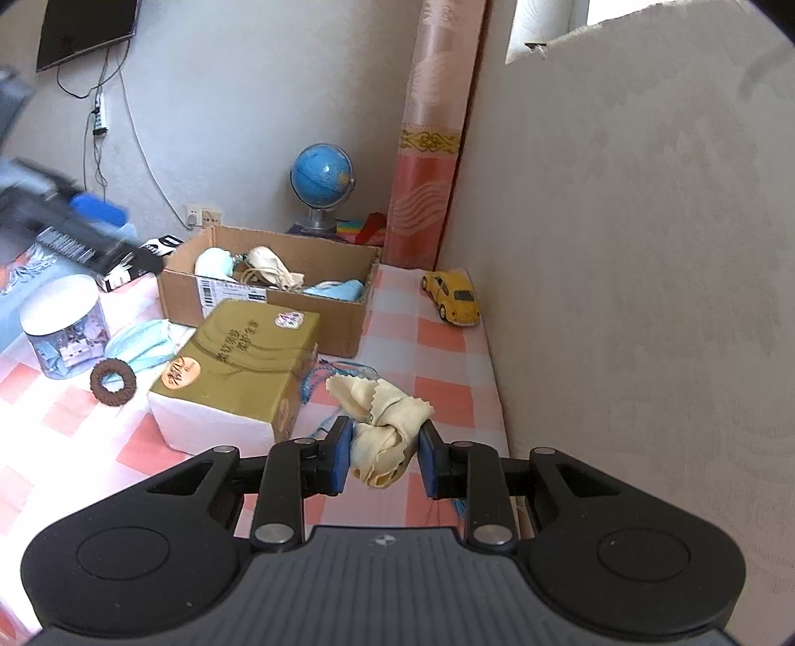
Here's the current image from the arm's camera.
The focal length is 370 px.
**Question:** Is the width of the yellow toy car smaller than 0.09 metres? (Y/N)
**Answer:** Y.

**Question:** In the image, going from the cream cloth at x=390, y=418 to the yellow toy car, is the direction up or down?
**Answer:** up

**Question:** Compared with the yellow toy car, is the cream cloth at x=390, y=418 farther from the camera or closer to it?
**Answer:** closer

